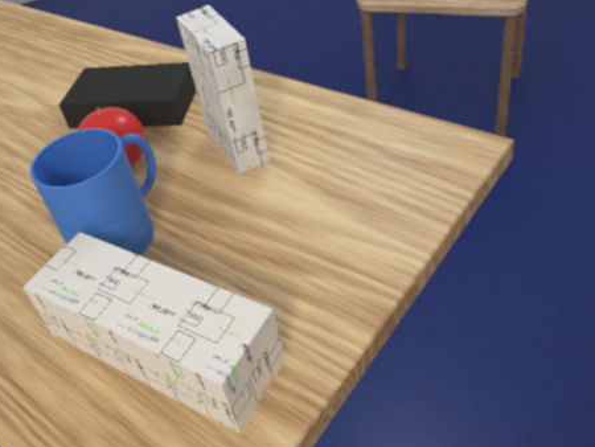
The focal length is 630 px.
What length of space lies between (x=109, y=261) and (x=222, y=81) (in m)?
0.212

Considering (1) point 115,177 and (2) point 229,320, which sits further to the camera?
(1) point 115,177

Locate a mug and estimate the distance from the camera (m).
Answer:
[98, 197], 0.568 m

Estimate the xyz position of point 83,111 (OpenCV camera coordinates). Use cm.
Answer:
(-27.9, -14.5, 79.7)

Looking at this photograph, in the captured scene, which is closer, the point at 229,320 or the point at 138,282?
the point at 229,320

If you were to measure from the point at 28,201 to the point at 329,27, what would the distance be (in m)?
2.055

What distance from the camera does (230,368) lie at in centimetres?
45.6

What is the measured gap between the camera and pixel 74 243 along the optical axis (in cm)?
56.4

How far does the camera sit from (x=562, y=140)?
1.907 meters

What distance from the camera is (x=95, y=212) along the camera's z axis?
1.890ft

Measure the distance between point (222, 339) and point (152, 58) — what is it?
586 mm

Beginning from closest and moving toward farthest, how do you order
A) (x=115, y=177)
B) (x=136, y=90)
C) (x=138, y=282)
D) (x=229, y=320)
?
(x=229, y=320) → (x=138, y=282) → (x=115, y=177) → (x=136, y=90)

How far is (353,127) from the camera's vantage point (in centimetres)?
74.5

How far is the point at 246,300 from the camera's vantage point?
1.627 ft

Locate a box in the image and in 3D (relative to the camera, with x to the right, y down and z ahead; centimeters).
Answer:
(134, 93), at (-21.0, -16.6, 78.8)

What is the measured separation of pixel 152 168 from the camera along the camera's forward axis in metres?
0.663

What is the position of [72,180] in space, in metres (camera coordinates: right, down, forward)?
(-0.234, -0.044, 0.639)

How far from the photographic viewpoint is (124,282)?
20.63 inches

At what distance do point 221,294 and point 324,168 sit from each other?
0.245 metres
